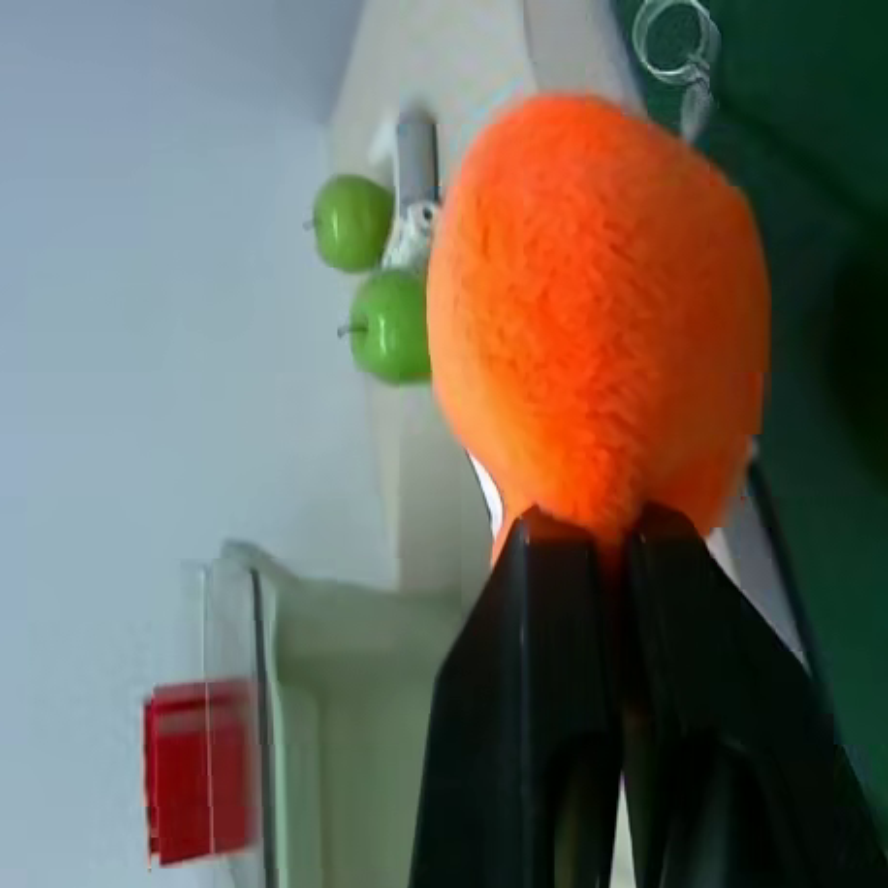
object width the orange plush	0.04 metres
